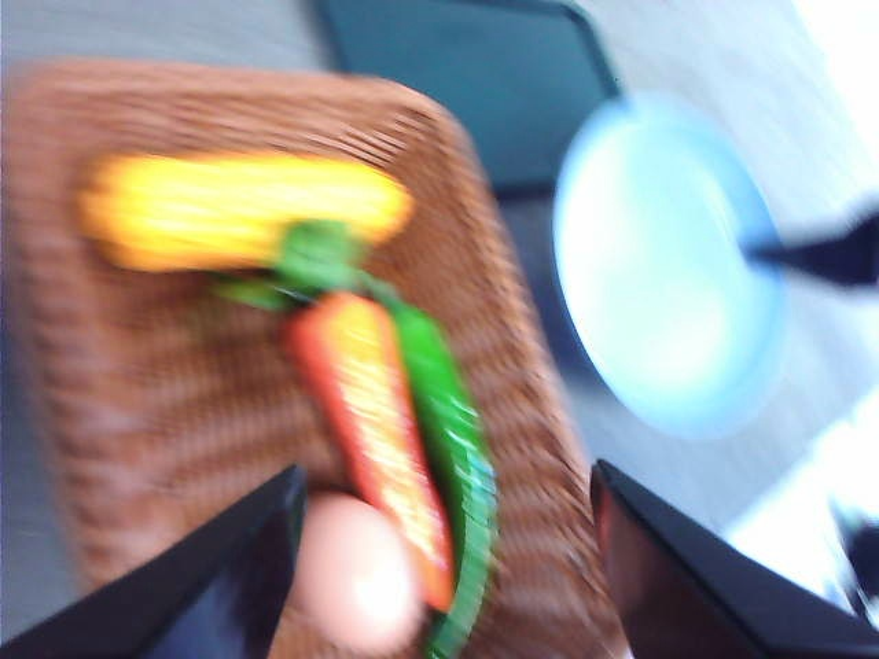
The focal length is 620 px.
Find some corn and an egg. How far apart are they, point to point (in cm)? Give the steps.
Corn: at (206, 212), depth ≈ 23.7 cm
Egg: at (355, 584), depth ≈ 22.7 cm
Offset in the image plane ≈ 14.8 cm
Depth offset = 23.7 − 22.7 = 1.0 cm
Straight-line distance = √(offset in the image plane² + depth offset²) = √(14.8² + 1.0²) = 14.8 cm
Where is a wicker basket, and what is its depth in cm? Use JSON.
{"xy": [172, 401], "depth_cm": 25.2}
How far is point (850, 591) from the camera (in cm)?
48.0
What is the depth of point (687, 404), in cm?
43.8
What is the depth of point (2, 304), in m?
0.239
